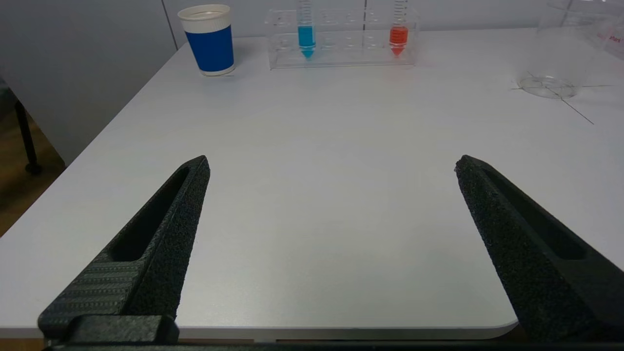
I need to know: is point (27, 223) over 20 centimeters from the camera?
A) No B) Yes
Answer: B) Yes
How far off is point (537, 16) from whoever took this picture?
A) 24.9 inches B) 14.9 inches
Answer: A) 24.9 inches
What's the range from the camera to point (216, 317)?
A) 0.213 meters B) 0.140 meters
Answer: A) 0.213 meters
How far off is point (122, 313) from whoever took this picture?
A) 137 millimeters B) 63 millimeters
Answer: B) 63 millimeters
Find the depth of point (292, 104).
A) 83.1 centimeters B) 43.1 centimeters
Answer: B) 43.1 centimeters
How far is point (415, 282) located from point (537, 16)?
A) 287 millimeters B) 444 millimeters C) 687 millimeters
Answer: C) 687 millimeters
